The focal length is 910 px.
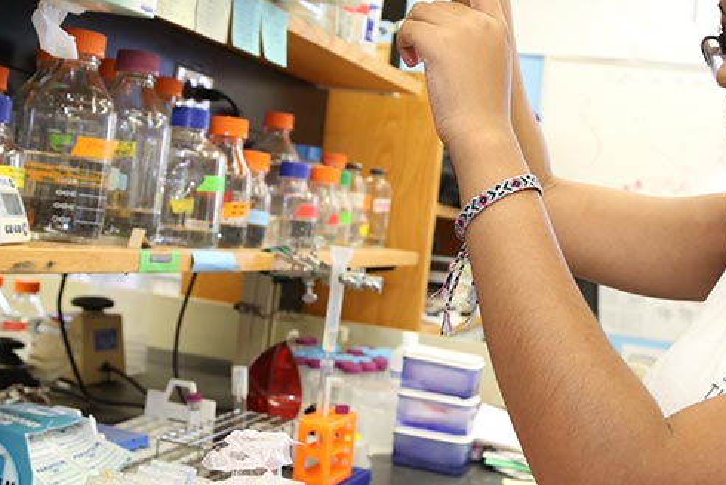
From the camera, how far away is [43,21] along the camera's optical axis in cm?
126

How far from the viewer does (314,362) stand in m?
2.16

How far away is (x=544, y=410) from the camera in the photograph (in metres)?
0.71

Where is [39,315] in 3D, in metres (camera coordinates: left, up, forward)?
(0.85, -0.19, 2.52)

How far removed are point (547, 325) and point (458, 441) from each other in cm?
126

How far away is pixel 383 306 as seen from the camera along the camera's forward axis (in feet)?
8.96

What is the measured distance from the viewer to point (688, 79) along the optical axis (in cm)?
421

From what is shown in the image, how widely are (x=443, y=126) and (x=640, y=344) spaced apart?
368 centimetres

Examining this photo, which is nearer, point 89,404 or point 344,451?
point 344,451

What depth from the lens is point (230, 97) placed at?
2305 mm

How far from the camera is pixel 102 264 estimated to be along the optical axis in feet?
4.10

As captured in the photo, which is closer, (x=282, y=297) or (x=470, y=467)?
(x=470, y=467)

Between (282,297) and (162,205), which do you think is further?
(282,297)

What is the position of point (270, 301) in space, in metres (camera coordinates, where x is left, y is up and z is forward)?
(0.24, -0.15, 2.45)

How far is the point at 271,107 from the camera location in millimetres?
2506

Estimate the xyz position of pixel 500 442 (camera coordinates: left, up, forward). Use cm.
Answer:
(-31, -45, 205)

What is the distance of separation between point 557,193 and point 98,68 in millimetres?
777

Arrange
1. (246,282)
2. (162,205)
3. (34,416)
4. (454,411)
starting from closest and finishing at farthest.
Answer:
(34,416) < (162,205) < (454,411) < (246,282)

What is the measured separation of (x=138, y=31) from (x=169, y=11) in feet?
2.07

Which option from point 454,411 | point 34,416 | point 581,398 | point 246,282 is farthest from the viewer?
point 246,282

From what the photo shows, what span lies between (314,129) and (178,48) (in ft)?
2.47

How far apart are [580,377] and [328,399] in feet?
3.63

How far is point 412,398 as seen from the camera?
6.45 ft
